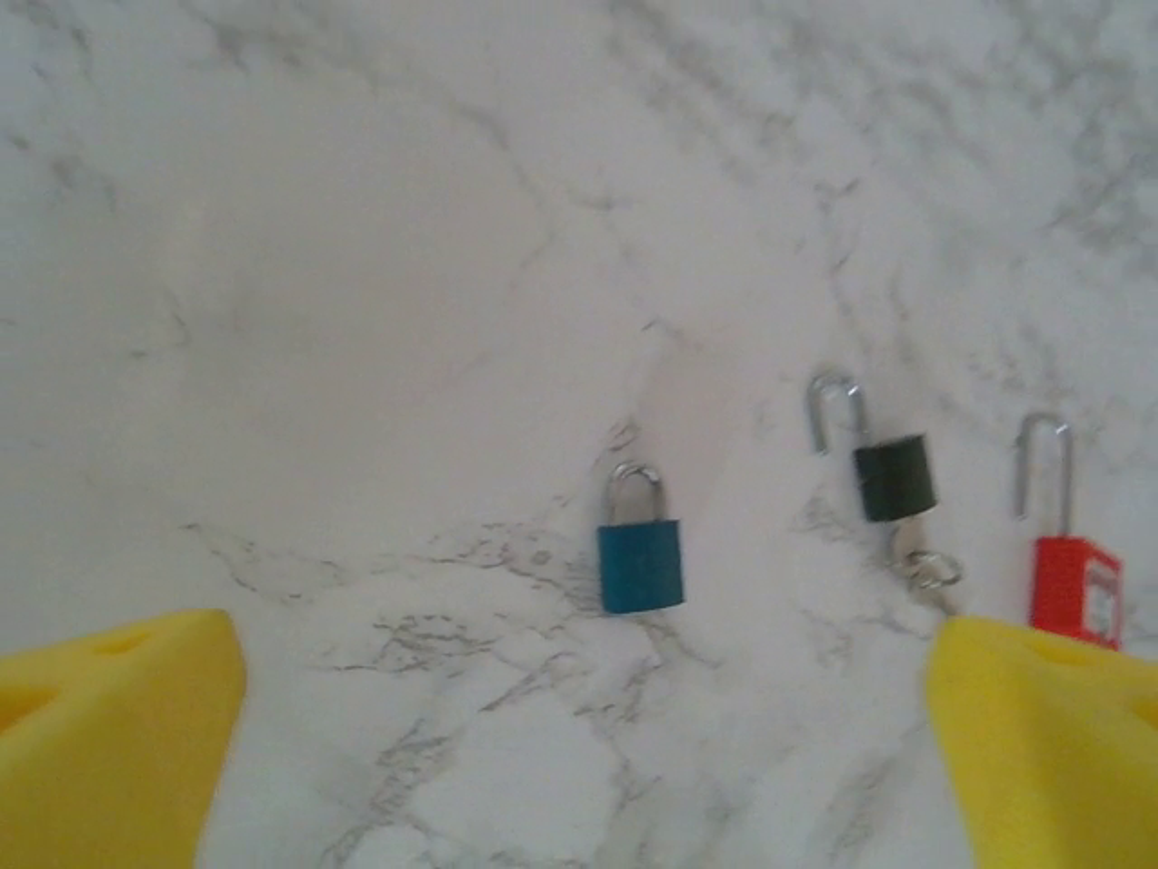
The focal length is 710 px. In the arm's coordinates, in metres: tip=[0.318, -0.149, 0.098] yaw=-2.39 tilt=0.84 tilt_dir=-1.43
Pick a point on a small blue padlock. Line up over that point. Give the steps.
Small blue padlock: at (641, 551)
Going straight down, the gripper lands at: (382, 597)
Gap right in the picture ≈ 0.068 m
Gap up in the picture ≈ 0.012 m
Picture right, in the arm's axes = (cos(yaw), sin(yaw)) = (cos(-2.39), sin(-2.39)) = (-0.731, -0.683)
Picture up, in the arm's axes = (-sin(yaw), cos(yaw)) = (0.683, -0.731)
Move = gap right × picture right + gap up × picture up = 0.068 × (-0.731, -0.683) + 0.012 × (0.683, -0.731) = (-0.042, -0.055) m
Target = tip + move = (0.318, -0.149) + (-0.042, -0.055) = (0.276, -0.204) m
Distance to move = √((-0.042)² + (-0.055)²) = 0.069 m
Lined up to begin with (within 0.02 m)? 0.069 ≥ 0.02, so no
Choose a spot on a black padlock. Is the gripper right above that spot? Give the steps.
Black padlock: at (894, 475)
Going straight down, the gripper lands at: (382, 597)
Gap right in the picture ≈ 0.181 m
Gap up in the picture ≈ 0.039 m
Picture right, in the arm's axes = (cos(yaw), sin(yaw)) = (cos(-2.39), sin(-2.39)) = (-0.731, -0.683)
Picture up, in the arm's axes = (-sin(yaw), cos(yaw)) = (0.683, -0.731)
Move = gap right × picture right + gap up × picture up = 0.181 × (-0.731, -0.683) + 0.039 × (0.683, -0.731) = (-0.106, -0.152) m
Target = tip + move = (0.318, -0.149) + (-0.106, -0.152) = (0.212, -0.301) m
Distance to move = √((-0.106)² + (-0.152)²) = 0.185 m
Lined up (within 0.02 m)? 0.185 ≥ 0.02, so no
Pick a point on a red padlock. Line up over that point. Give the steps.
Red padlock: at (1077, 585)
Going straight down, the gripper lands at: (382, 597)
Gap right in the picture ≈ 0.299 m
Gap up in the picture ≈ -0.003 m
Picture right, in the arm's axes = (cos(yaw), sin(yaw)) = (cos(-2.39), sin(-2.39)) = (-0.731, -0.683)
Picture up, in the arm's axes = (-sin(yaw), cos(yaw)) = (0.683, -0.731)
Move = gap right × picture right + gap up × picture up = 0.299 × (-0.731, -0.683) + (-0.003) × (0.683, -0.731) = (-0.221, -0.202) m
Target = tip + move = (0.318, -0.149) + (-0.221, -0.202) = (0.097, -0.351) m
Distance to move = √((-0.221)² + (-0.202)²) = 0.299 m
Lined up to begin with (within 0.02 m)? 0.299 ≥ 0.02, so no
